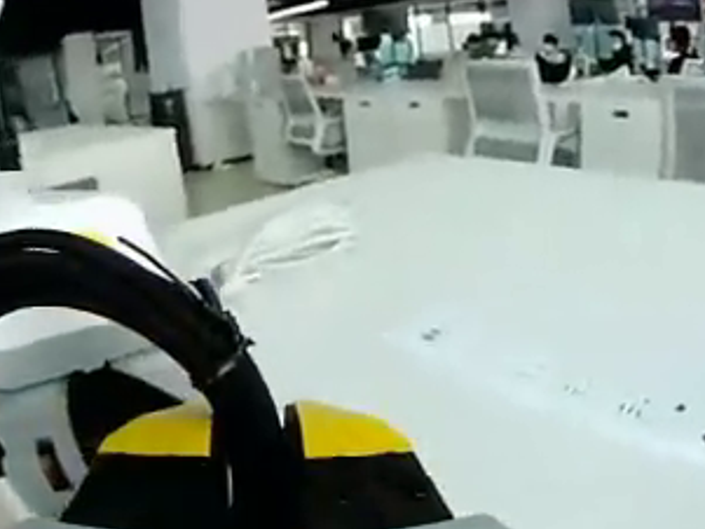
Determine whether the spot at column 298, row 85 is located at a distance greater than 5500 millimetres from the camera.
no
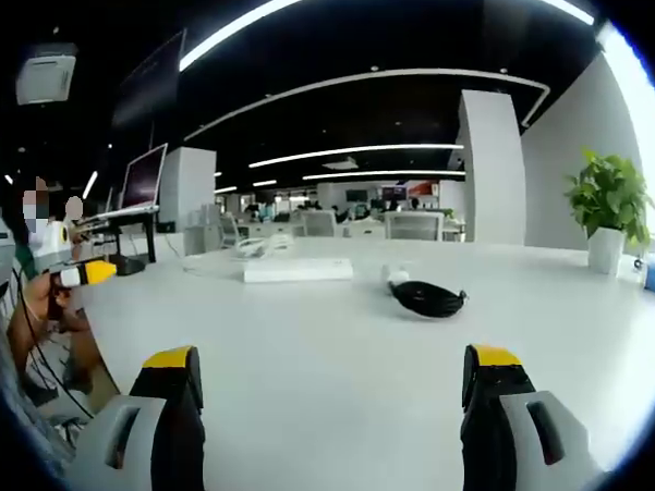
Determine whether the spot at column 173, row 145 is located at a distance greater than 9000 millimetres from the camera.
no
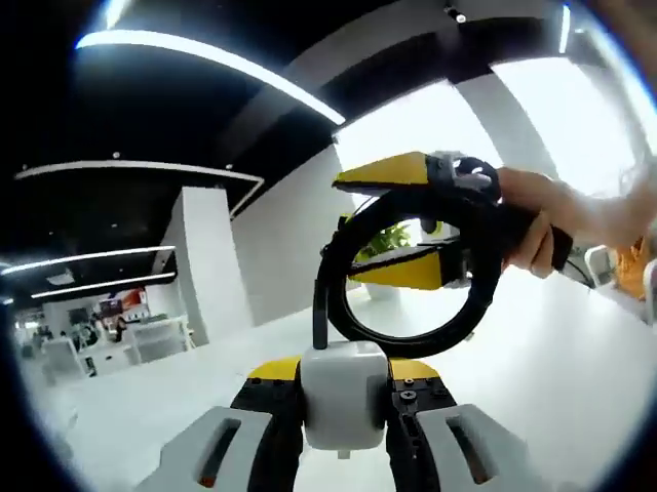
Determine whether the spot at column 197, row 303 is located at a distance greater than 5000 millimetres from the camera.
no
